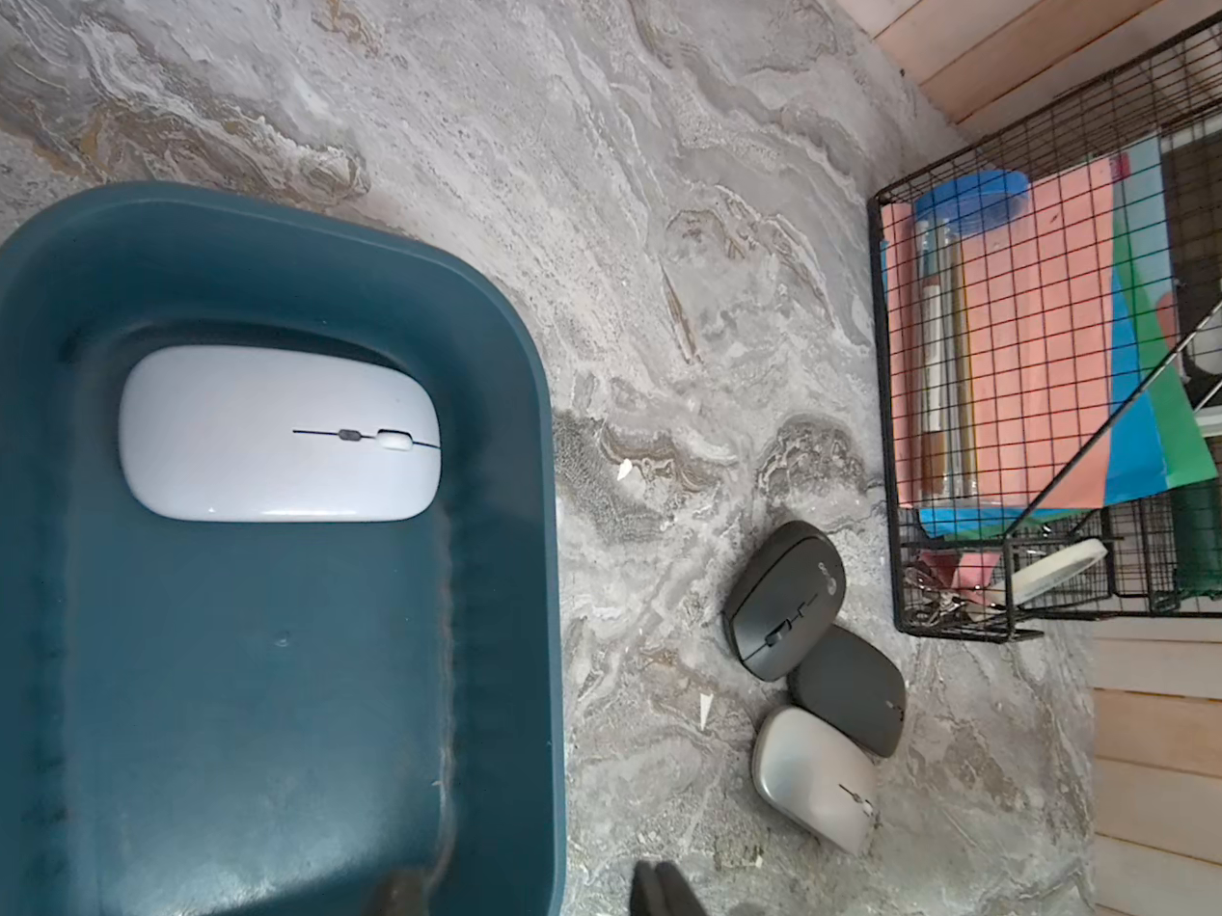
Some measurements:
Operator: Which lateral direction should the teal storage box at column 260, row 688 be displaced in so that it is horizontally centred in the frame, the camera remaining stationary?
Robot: Right
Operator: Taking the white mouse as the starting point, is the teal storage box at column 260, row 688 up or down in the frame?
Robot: Down
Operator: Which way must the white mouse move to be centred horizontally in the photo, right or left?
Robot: Right
